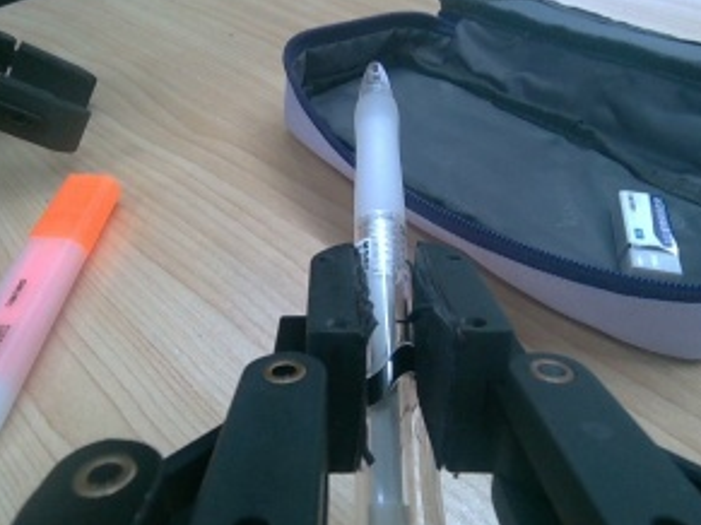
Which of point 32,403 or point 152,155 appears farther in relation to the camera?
point 152,155

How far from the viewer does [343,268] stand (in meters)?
0.094

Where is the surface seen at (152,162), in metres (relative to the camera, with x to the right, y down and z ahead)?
(-0.100, -0.051, 0.263)

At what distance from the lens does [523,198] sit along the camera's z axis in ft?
0.742

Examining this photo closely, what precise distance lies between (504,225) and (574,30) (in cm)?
12.0

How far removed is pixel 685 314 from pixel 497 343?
11.7cm

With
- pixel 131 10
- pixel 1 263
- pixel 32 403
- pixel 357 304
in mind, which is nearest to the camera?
pixel 357 304

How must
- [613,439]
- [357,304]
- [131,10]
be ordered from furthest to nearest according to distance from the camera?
[131,10] → [357,304] → [613,439]

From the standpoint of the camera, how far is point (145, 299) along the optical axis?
206 mm

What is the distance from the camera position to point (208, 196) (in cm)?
24.6

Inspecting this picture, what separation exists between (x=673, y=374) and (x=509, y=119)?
14.4 cm

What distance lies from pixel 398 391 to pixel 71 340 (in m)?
0.154

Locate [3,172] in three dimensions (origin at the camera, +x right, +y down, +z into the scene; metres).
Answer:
(-0.177, -0.046, 0.261)

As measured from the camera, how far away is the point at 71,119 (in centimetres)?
24.3

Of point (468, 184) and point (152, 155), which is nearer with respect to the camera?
point (468, 184)

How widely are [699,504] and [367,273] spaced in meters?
0.061

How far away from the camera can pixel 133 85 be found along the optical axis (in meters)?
0.313

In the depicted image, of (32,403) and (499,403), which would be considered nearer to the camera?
(499,403)

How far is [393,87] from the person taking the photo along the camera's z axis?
286 millimetres

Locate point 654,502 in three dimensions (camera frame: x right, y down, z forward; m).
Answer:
(0.028, 0.022, 0.049)

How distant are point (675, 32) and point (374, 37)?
212 mm

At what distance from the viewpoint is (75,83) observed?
28.2 centimetres

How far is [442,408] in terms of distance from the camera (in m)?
0.077
